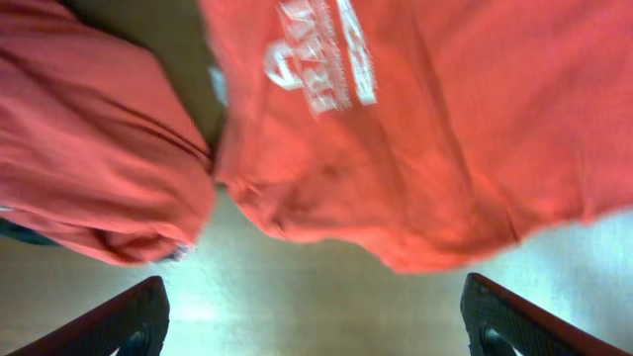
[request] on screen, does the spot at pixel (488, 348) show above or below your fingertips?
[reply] In the picture, the spot at pixel (488, 348) is below the fingertips.
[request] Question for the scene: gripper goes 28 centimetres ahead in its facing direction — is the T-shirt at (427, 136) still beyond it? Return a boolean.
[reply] False
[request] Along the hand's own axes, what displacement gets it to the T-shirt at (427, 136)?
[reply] The hand-frame displacement from the fingertips to the T-shirt at (427, 136) is 10.4 centimetres to the right, 2.6 centimetres down and 21.9 centimetres forward.
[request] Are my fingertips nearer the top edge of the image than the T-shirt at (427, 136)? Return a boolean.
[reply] False.
